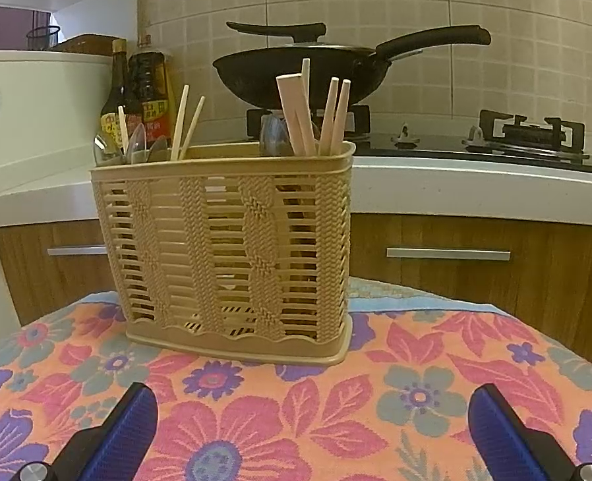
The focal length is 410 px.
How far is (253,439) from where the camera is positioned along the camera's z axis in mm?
210

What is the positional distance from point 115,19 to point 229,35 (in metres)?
0.35

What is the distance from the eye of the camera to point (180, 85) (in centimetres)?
100.6

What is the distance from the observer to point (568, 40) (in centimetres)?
77.9

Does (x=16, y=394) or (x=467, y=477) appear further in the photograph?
(x=16, y=394)

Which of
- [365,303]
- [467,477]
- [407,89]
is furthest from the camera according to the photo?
[407,89]

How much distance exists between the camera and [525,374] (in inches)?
9.50

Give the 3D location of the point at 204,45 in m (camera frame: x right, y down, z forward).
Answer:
(-0.242, -0.518, 0.962)

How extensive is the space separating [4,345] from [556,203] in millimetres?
583

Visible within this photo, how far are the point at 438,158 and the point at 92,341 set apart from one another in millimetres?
424

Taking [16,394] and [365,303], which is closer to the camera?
[16,394]

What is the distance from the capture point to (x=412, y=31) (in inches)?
34.08

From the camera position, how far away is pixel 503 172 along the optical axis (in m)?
0.39

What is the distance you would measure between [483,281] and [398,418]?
27.3 cm

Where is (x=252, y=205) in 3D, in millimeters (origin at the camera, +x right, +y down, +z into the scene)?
(-27, -22, 244)

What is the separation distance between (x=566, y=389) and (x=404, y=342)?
130mm

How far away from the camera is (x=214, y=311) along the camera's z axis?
0.28 m

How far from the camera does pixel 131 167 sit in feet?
0.83

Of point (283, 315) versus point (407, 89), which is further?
point (407, 89)

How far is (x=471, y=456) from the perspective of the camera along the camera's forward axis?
183 mm

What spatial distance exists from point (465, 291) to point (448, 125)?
617mm

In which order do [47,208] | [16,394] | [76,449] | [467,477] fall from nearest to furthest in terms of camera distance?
[76,449], [467,477], [16,394], [47,208]

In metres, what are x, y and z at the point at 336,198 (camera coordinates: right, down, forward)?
(0.024, -0.025, 0.237)
